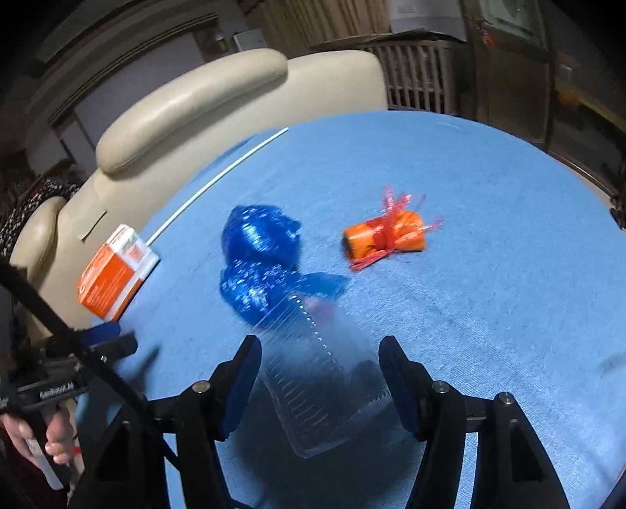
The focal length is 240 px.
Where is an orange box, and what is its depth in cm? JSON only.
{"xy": [120, 266], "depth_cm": 23.6}
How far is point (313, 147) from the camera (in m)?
0.38
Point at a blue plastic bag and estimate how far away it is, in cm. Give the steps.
Pixel: (259, 237)
Edges: (227, 302), (299, 240)
Span in the image = √((299 - 227)² + (302 - 240)²) = 95 px
True span ≈ 6.9 cm
Depth = focal length · true span / span in the image = 240 · 6.9 / 95 = 17.4 cm
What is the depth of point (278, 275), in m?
0.17
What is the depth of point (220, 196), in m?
0.36
